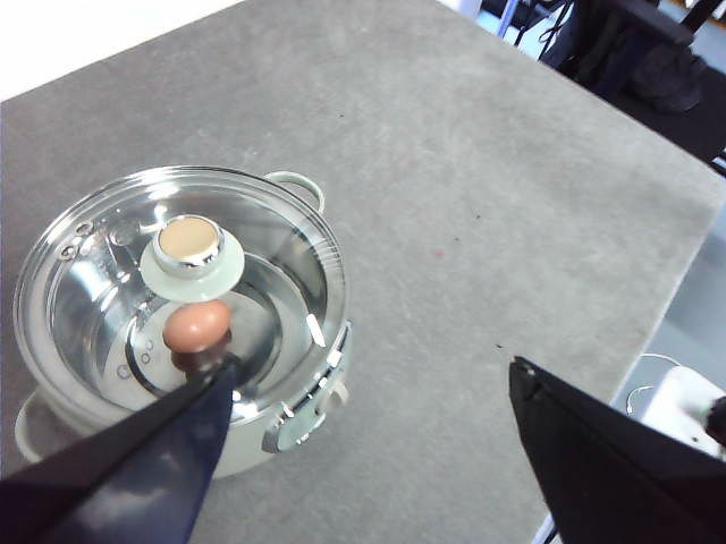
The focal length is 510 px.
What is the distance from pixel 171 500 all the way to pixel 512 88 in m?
0.863

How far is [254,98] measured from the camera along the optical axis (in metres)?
0.734

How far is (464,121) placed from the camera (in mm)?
779

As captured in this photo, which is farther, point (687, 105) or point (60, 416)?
point (687, 105)

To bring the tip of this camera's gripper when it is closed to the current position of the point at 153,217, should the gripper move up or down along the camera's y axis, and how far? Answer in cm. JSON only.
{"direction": "up", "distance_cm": 7.5}

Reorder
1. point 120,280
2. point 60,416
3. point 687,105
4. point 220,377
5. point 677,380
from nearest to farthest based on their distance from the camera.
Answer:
1. point 220,377
2. point 60,416
3. point 120,280
4. point 677,380
5. point 687,105

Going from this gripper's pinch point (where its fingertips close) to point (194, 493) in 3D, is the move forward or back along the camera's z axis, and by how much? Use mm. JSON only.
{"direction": "back", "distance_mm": 25}

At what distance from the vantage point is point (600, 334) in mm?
602

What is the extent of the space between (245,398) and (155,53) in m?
0.605

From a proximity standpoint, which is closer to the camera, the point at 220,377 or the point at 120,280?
the point at 220,377

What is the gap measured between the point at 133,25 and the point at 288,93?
0.242 meters

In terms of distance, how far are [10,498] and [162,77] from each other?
0.768m

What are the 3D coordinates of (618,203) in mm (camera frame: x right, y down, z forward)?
(350, -98, 733)

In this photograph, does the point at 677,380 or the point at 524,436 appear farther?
the point at 677,380

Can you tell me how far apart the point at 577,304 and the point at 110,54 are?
723 millimetres

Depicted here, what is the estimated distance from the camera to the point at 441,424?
0.513 meters

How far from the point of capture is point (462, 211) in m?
0.677

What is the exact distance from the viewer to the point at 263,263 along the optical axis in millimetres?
517

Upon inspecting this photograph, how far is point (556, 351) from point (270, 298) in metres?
0.321

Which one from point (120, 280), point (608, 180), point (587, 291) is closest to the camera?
point (120, 280)

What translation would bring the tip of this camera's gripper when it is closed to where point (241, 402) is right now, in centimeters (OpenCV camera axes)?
(-9.1, 6.5, 23.0)

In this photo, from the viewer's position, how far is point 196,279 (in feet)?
1.181

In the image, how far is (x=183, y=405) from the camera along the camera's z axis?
104 millimetres

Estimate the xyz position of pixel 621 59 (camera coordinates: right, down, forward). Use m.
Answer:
(0.662, -0.566, 1.373)

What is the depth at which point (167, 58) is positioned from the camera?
2.456 feet

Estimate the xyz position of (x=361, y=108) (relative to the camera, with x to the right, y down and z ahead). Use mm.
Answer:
(-15, -242, 758)

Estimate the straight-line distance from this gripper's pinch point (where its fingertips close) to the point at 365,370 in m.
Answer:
0.406
